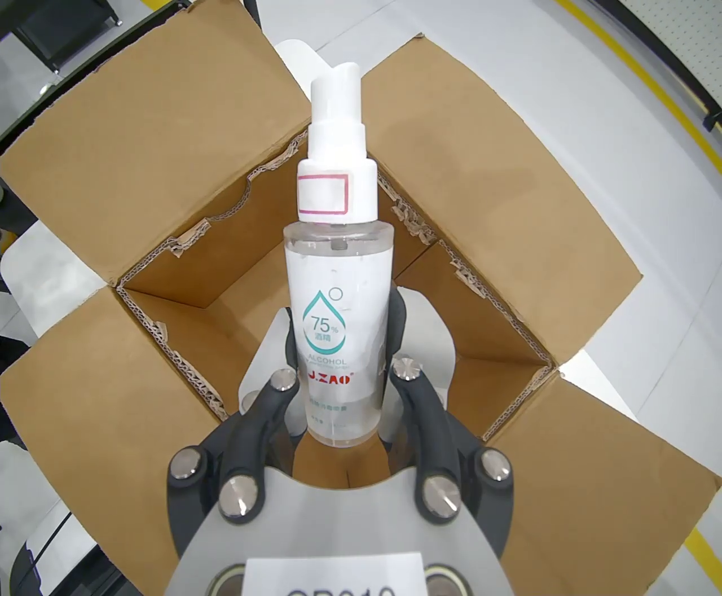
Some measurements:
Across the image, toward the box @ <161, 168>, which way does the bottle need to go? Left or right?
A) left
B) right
A) left
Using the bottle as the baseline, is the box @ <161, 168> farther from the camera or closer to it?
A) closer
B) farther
B) farther
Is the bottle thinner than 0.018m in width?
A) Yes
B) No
B) No
